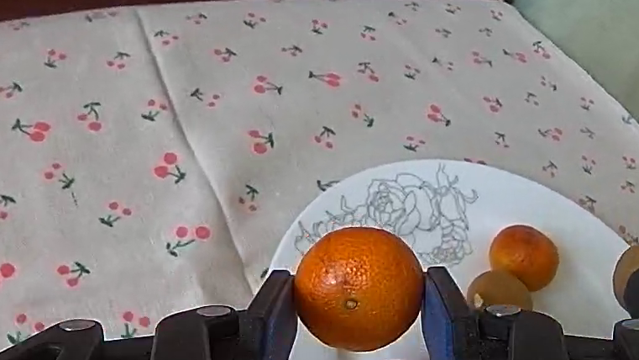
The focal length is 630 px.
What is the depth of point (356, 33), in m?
0.380
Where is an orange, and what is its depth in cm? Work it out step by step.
Position in the image: (360, 281)
Edges: (348, 349), (368, 228)
Apparent size = √((368 - 348)² + (349 - 228)²) = 123 px
True size ≈ 2.8 cm
Distance = focal length × true size / apparent size = 630 × 2.8 / 123 = 14.3 cm
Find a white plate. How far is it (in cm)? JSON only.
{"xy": [448, 209], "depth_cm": 28.7}
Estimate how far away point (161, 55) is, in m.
0.309
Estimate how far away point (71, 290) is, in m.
0.208
